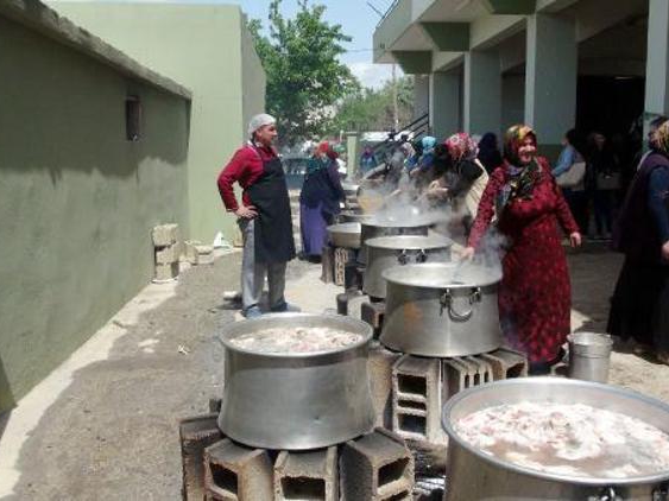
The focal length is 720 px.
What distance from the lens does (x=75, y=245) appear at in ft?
19.7

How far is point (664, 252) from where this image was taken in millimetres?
4595

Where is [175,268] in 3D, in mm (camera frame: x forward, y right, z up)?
(9282, -2013, -234)

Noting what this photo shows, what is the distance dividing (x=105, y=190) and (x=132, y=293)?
1.45 meters

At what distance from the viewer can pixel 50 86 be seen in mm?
5560

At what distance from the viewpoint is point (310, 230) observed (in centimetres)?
1026

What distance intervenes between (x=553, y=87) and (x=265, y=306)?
6727 mm

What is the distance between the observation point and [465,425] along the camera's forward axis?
228cm

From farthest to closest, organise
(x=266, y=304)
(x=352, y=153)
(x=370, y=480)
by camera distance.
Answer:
(x=352, y=153)
(x=266, y=304)
(x=370, y=480)

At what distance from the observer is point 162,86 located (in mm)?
9473

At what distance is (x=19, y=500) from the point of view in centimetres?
346

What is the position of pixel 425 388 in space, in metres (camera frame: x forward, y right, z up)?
(3.84, 0.49, -0.74)

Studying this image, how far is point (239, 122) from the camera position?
12074mm

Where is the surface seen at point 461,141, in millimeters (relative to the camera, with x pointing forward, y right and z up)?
(6675, 1184, 1013)

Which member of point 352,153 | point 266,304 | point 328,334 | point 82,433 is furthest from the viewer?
point 352,153

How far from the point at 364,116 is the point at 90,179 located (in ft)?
206

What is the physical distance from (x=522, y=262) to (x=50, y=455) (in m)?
2.89

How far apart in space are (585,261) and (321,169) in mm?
3758

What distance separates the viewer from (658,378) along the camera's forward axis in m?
4.77

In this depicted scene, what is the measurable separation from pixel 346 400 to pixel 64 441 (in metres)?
2.04

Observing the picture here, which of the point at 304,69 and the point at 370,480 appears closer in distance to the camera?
the point at 370,480

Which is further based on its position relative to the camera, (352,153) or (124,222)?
(352,153)

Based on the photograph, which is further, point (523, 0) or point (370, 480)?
point (523, 0)
